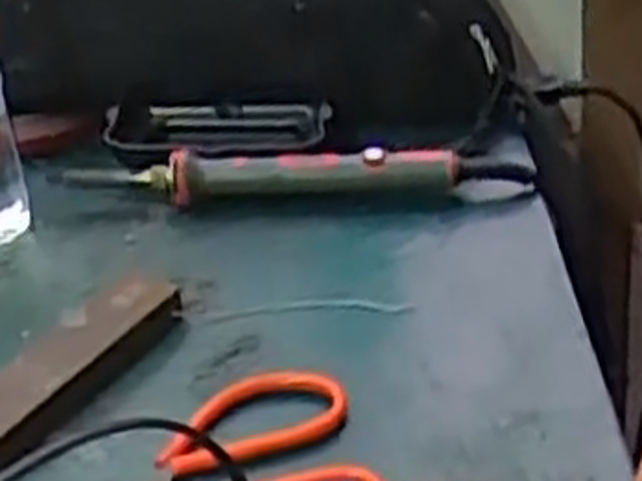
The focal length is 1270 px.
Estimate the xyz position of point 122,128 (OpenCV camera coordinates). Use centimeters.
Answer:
(-9.8, -5.6, 62.4)

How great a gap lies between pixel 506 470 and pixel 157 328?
6.20 inches

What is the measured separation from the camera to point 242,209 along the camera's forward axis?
1.959 ft

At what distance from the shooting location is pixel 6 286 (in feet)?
1.886

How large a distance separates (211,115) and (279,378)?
17.9 centimetres

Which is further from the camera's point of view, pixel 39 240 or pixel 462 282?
pixel 39 240

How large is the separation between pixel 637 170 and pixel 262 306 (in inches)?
17.29

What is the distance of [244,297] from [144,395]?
7.1 centimetres

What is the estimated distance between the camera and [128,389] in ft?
1.644

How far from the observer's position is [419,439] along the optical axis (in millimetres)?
476

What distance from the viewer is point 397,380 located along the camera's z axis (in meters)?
0.501

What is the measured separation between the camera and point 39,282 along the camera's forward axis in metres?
0.576

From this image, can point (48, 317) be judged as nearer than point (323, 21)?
Yes

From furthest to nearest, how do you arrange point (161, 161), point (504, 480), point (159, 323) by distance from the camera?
point (161, 161) > point (159, 323) > point (504, 480)

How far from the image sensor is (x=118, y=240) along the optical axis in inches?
23.43

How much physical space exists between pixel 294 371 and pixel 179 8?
7.80 inches

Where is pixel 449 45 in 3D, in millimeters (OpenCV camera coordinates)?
(63, -96, 629)

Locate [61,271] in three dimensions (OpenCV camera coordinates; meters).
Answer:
(-0.120, 0.015, 0.585)

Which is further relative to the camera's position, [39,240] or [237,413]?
[39,240]

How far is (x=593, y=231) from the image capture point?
36.03 inches

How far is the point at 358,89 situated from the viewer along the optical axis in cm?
62.6

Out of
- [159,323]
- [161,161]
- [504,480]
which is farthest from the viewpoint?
[161,161]

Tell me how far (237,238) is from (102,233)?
0.068 meters
